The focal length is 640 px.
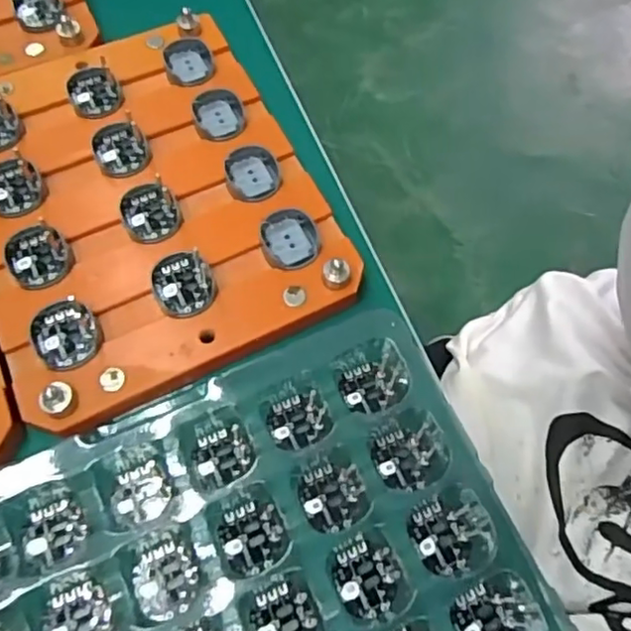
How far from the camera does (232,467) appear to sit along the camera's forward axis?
0.26m

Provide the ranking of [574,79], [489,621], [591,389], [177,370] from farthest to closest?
[574,79] > [591,389] > [177,370] > [489,621]

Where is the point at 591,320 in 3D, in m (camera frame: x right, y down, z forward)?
(0.165, 0.001, 0.377)

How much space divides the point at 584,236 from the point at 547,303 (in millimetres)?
826

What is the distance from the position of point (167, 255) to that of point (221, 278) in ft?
0.09

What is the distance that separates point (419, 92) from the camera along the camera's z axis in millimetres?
1271

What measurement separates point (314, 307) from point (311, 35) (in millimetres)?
1205

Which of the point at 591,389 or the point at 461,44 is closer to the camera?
the point at 591,389

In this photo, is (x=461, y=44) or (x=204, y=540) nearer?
(x=204, y=540)

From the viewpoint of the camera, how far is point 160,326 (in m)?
0.27

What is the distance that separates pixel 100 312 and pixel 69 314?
1.2 cm

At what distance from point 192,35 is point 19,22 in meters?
0.09

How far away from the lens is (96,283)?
0.907 ft

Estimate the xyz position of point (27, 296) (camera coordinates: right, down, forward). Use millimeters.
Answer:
(-121, -10, 273)

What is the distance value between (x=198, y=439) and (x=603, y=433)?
233mm

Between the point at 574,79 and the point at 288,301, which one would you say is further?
the point at 574,79

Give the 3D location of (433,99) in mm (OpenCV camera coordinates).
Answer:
(243, -449, 1262)

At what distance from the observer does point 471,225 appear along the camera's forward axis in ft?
3.72

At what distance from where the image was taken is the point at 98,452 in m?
0.26

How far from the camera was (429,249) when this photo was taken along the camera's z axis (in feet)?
3.66

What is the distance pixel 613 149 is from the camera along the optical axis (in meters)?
1.19

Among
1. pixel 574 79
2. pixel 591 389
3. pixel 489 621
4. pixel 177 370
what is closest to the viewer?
pixel 489 621

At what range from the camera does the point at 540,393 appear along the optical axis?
36.2cm
